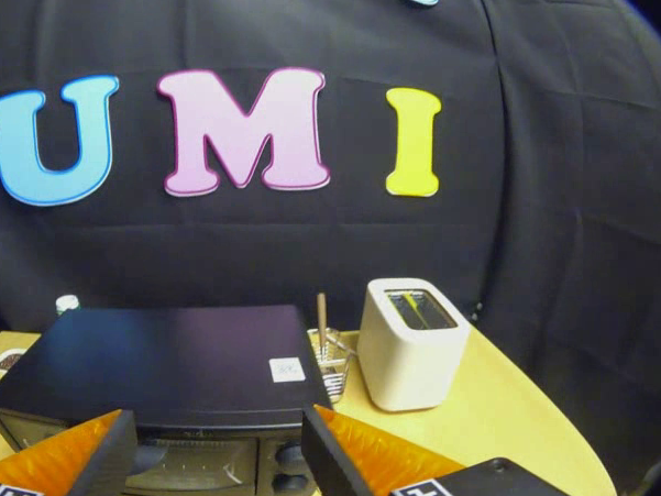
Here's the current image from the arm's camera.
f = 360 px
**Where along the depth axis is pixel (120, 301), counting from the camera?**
79.1 centimeters.

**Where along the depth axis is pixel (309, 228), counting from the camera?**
90.4 centimeters.

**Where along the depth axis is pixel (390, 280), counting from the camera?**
57.9 centimeters.

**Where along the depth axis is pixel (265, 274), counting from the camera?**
89.7 centimeters.

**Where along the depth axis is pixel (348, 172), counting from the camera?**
90.4 centimeters.

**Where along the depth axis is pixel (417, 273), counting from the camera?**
104.4 centimeters.

